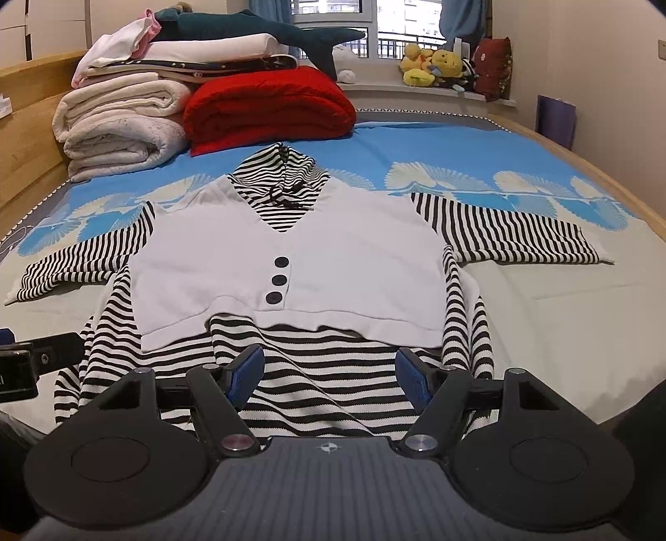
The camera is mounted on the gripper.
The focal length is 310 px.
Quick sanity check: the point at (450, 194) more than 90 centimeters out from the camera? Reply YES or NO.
NO
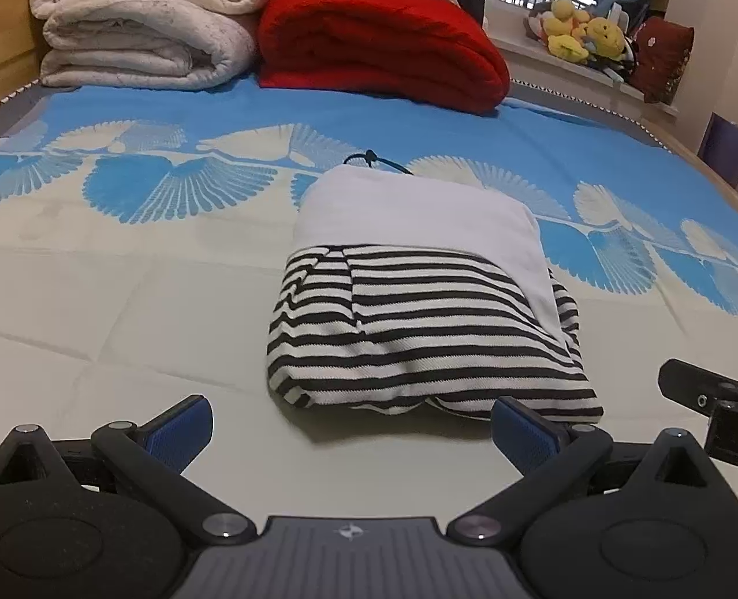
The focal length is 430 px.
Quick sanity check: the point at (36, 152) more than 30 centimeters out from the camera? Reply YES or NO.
YES
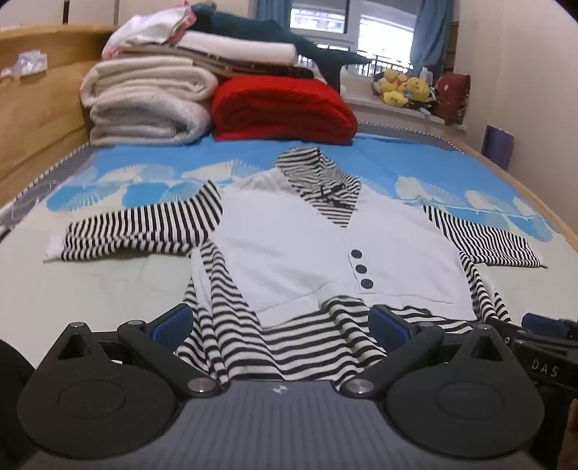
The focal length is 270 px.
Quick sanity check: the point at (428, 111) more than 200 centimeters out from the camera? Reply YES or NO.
NO
